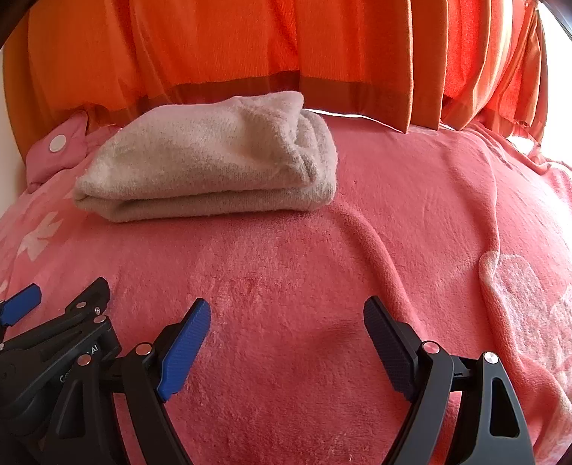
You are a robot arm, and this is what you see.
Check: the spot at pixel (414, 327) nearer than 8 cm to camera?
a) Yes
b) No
b) No
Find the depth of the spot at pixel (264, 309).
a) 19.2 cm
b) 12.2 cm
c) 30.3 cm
b) 12.2 cm
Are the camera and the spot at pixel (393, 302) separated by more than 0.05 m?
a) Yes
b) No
a) Yes
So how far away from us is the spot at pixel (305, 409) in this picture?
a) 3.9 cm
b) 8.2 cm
b) 8.2 cm
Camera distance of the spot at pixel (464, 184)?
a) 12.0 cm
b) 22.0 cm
b) 22.0 cm
